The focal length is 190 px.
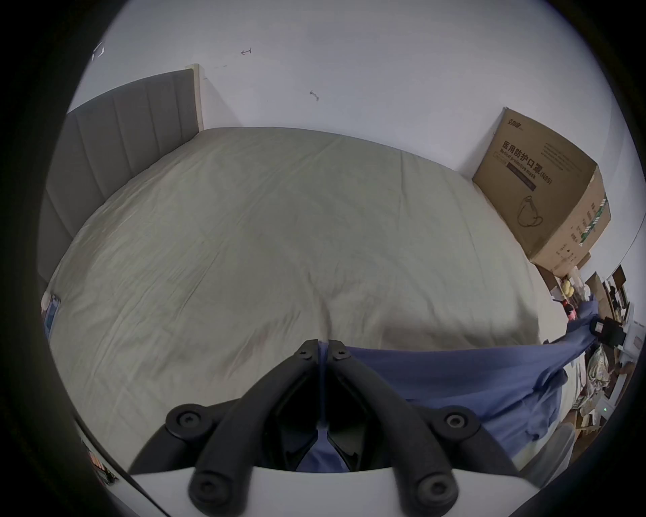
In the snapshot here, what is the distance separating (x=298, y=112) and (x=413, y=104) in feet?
1.72

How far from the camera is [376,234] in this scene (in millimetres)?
340

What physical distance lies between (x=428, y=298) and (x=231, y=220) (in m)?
0.36

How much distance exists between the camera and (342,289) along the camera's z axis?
0.852 feet

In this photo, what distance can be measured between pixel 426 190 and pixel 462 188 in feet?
0.97

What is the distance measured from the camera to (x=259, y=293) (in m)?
0.24

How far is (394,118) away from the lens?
2.214ft

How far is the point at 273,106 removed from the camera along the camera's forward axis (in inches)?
26.77

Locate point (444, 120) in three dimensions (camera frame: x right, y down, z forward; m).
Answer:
(0.572, -0.654, 0.620)

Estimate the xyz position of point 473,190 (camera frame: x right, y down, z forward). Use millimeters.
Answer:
(709, -327, 678)

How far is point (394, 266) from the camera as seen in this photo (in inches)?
11.75

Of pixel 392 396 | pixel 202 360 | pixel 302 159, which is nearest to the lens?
pixel 392 396

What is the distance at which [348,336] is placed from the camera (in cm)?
21.9

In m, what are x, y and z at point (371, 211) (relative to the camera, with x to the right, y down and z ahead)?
(0.102, -0.100, 0.385)

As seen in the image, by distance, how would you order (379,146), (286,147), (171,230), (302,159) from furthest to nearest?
(379,146) > (286,147) > (302,159) > (171,230)

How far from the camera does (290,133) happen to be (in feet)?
2.27

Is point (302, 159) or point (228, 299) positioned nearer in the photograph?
point (228, 299)

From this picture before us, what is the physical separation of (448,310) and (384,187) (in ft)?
1.14

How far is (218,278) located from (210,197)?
0.713ft

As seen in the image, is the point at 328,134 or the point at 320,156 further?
the point at 328,134

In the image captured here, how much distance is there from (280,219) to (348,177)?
0.24 m

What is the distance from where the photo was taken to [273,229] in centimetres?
31.2

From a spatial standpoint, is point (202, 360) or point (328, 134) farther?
point (328, 134)
